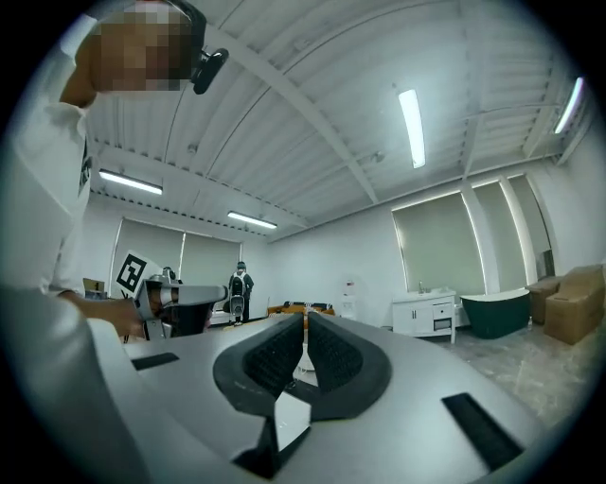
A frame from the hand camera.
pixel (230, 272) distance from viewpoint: 4000 mm
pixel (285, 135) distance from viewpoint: 1535 mm
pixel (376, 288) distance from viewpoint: 2719 mm
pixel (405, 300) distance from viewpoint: 1911 mm
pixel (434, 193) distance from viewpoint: 2281 mm
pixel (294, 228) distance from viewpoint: 4292 mm
